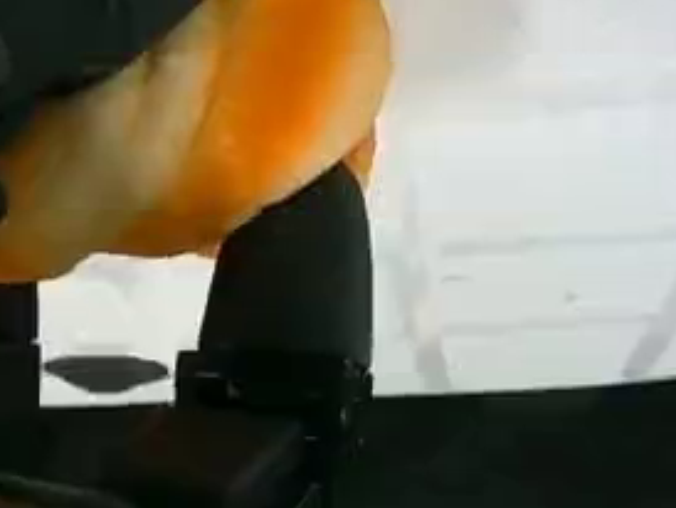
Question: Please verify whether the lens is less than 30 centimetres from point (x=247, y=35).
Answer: Yes

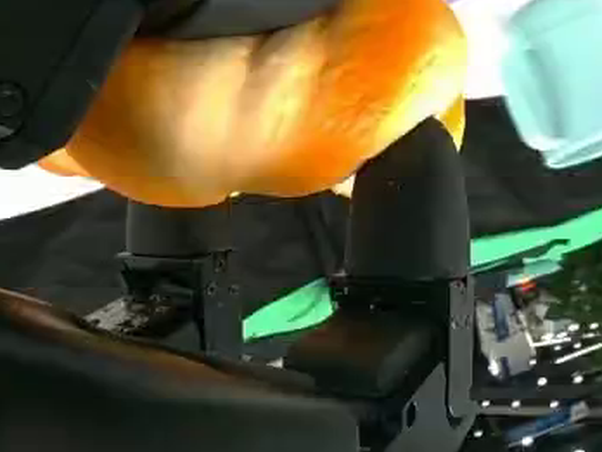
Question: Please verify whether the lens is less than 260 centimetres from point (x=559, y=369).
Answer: No

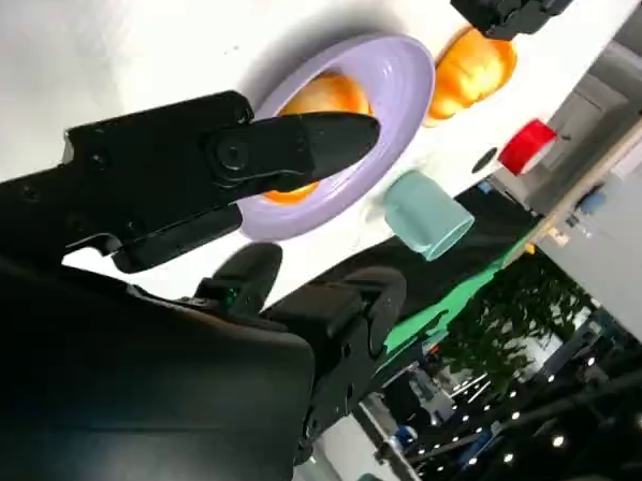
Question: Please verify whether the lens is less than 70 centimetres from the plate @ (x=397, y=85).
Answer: Yes

